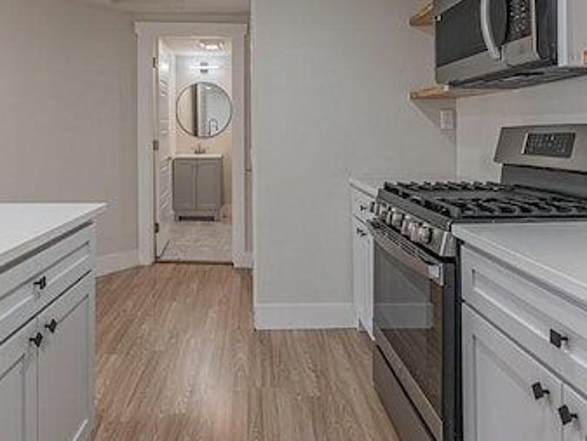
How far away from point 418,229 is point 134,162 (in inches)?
138

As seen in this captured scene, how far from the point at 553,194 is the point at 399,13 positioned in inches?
67.0

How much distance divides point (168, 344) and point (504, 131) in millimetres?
2096

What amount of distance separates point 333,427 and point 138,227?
3.07 m

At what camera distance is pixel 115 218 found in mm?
4609

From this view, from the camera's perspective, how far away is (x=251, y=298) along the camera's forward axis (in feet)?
12.9

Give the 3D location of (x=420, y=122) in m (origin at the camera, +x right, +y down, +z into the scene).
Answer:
(0.77, -0.60, 3.25)

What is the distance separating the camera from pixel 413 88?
3.22m

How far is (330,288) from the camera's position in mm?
3368

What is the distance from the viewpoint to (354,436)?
2.20 metres

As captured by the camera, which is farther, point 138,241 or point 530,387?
point 138,241

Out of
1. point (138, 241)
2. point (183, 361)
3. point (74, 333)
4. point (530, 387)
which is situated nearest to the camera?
point (530, 387)

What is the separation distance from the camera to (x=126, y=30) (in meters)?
4.47

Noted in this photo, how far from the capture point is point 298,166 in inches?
129

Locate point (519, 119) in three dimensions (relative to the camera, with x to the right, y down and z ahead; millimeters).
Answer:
(972, -443, 2311)

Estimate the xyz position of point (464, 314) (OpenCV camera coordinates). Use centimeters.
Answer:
(48, 26, 157)

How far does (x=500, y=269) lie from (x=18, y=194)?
3574 millimetres

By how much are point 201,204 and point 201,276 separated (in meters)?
2.70

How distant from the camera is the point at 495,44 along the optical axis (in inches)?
66.7

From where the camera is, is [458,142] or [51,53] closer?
[458,142]

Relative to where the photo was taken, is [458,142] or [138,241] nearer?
[458,142]

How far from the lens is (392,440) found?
7.10ft

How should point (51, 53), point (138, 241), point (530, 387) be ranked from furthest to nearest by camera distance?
1. point (138, 241)
2. point (51, 53)
3. point (530, 387)
